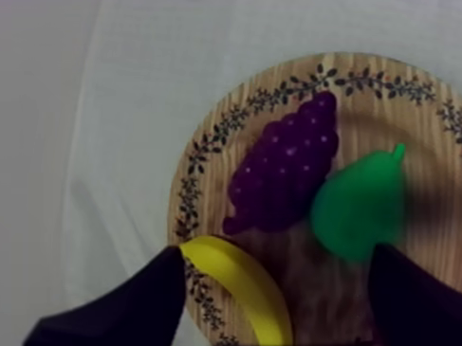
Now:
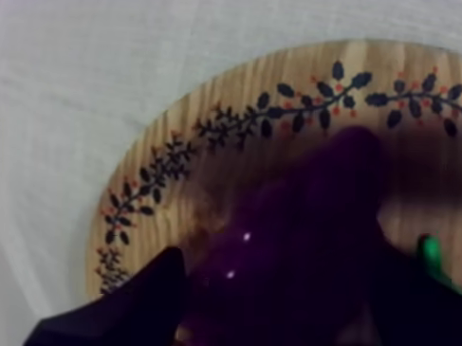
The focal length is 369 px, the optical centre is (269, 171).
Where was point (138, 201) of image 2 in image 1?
[212, 145]
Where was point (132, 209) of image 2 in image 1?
[207, 150]
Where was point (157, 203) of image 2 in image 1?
[223, 145]
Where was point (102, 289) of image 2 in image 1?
[182, 207]
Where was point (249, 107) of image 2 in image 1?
[275, 89]
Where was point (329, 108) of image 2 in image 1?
[316, 87]
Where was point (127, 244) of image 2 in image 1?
[202, 172]
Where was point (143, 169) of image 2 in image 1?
[216, 125]
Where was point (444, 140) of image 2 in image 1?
[375, 101]
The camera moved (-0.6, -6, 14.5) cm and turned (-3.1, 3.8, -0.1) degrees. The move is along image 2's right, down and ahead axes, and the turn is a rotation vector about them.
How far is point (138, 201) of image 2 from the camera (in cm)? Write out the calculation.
Same point in image 1: (212, 145)
Lens distortion: too large to triangulate
Depth ≈ 18.7 cm
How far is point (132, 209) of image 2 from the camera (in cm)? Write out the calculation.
Same point in image 1: (207, 150)
Lens distortion: too large to triangulate
Depth ≈ 18.9 cm
